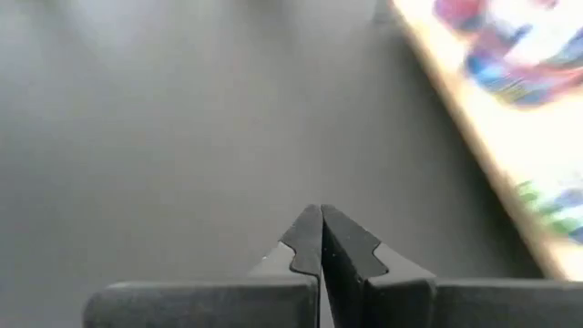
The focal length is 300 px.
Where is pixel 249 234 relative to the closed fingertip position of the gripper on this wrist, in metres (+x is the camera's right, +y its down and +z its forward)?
(-0.043, 0.030, 0.102)

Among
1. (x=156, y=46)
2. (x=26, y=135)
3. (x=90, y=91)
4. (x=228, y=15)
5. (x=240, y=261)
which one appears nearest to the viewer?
(x=240, y=261)

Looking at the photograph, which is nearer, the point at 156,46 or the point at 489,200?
the point at 489,200

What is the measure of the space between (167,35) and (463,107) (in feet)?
1.02

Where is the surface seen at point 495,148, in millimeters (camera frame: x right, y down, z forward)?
(140, -12, 203)

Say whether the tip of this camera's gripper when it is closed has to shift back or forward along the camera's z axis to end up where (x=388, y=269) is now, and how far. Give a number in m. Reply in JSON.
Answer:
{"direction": "back", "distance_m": 0.047}

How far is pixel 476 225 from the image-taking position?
222 millimetres

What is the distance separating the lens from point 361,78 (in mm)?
304

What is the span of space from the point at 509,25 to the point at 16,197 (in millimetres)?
373

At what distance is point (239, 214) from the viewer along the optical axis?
0.718 feet

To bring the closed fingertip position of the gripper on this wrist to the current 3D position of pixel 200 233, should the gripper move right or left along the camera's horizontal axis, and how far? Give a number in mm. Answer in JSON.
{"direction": "left", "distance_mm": 77}

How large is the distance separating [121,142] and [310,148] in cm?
16.1

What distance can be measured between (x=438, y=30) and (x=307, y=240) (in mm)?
285

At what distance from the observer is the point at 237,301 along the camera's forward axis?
0.111ft

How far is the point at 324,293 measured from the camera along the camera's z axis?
0.627 ft

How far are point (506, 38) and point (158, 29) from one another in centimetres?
33.8

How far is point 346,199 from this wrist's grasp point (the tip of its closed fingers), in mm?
124

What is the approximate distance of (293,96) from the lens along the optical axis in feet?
0.94

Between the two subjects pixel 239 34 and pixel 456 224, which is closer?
pixel 456 224

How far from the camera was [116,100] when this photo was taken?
0.28 metres

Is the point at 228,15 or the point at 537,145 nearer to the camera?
the point at 537,145

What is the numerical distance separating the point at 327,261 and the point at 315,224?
1.2cm

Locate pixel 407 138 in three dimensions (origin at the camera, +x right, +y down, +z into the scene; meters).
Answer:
(0.102, -0.025, 0.264)

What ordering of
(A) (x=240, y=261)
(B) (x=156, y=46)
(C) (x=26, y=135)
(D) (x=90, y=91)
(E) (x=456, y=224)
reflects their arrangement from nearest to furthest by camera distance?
(A) (x=240, y=261)
(E) (x=456, y=224)
(C) (x=26, y=135)
(D) (x=90, y=91)
(B) (x=156, y=46)

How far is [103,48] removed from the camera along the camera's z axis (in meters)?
0.32

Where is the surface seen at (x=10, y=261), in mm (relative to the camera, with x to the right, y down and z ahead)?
(-189, 64, 195)

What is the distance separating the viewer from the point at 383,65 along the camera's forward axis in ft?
1.04
